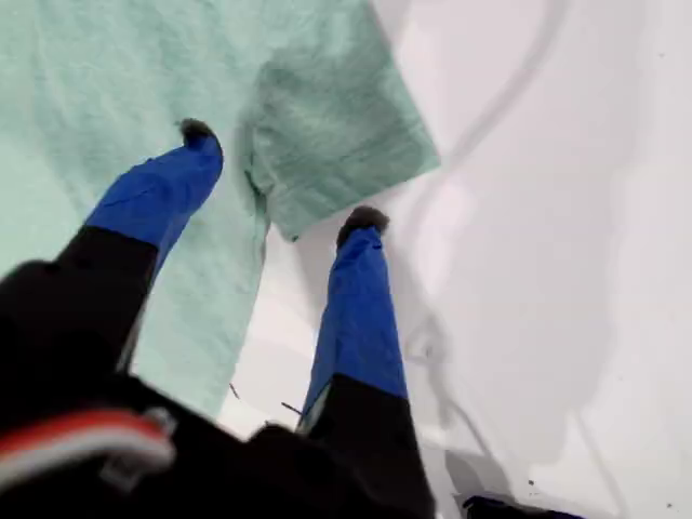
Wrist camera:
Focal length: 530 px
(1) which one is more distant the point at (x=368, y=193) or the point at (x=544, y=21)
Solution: The point at (x=368, y=193).
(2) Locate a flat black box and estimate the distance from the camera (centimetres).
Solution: Not in this picture.
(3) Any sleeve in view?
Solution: Yes.
